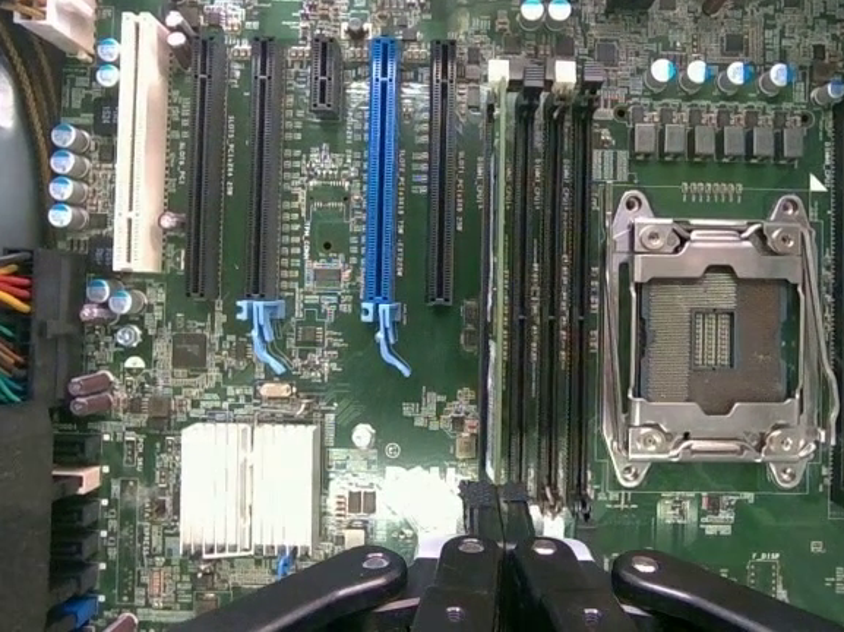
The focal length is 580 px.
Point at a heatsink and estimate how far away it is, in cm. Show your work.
Pixel: (252, 479)
Opposite edges: (180, 490), (319, 490)
Size in the image = 319 - 180 = 139 px
Physical size: about 4.6 cm
Distance from the camera = focal length * physical size / size in the image = 580 * 4.6 / 139 = 19.2 cm
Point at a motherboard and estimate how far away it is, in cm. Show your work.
Pixel: (436, 211)
Opposite edges: (88, 280), (840, 280)
Size in the image = 840 - 88 = 752 px
Physical size: about 26.4 cm
Distance from the camera = focal length * physical size / size in the image = 580 * 26.4 / 752 = 20.4 cm
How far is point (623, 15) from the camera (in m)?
0.21
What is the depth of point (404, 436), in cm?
20.1
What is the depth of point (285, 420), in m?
0.20
